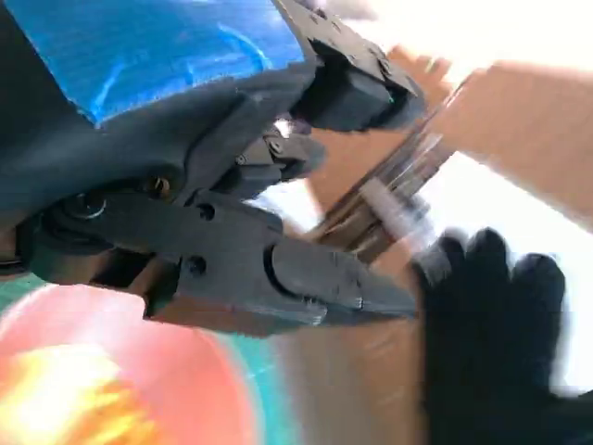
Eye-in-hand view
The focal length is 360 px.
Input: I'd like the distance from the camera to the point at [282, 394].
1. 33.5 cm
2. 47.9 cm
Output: 2
